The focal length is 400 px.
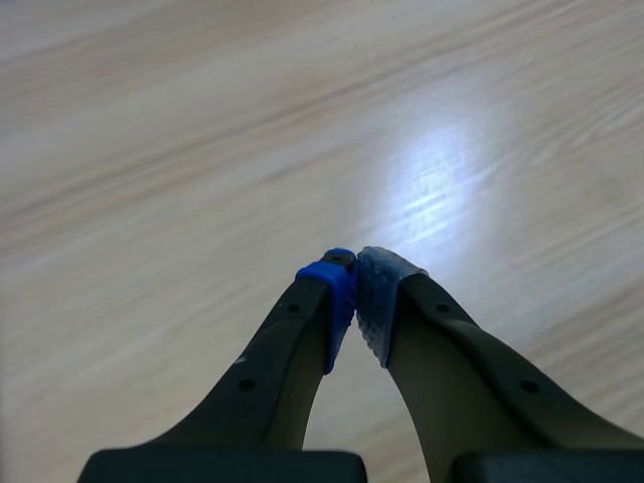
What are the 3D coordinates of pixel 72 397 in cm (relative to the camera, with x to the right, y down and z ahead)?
(-11.3, 6.7, 17.6)

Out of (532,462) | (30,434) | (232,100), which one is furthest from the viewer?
(232,100)

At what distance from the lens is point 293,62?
270 mm

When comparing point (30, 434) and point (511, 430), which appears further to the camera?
point (30, 434)

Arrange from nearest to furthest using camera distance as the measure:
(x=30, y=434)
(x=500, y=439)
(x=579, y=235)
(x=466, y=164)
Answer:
(x=500, y=439) < (x=30, y=434) < (x=579, y=235) < (x=466, y=164)

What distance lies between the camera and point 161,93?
0.853 feet

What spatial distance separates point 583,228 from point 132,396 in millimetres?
237

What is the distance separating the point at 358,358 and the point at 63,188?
0.19 m

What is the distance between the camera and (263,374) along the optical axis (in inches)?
2.86

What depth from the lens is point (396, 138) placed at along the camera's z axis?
0.781ft

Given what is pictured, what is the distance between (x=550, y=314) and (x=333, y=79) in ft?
0.63

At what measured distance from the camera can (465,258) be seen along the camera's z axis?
202mm

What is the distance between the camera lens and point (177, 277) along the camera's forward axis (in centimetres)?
20.1

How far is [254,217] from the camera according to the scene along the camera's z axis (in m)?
0.22

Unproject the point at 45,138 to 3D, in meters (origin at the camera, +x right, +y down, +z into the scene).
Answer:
(-0.175, -0.070, 0.245)

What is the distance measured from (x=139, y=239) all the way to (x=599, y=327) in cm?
23.3

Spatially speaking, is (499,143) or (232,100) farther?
(232,100)

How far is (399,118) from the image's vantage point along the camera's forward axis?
245 mm

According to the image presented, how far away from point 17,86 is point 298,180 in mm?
211

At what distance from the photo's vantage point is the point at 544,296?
191 mm

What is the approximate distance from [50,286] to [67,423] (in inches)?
2.76

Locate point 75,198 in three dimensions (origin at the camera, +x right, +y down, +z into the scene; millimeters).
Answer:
(-143, -29, 224)

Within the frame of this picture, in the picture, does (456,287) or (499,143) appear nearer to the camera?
(456,287)
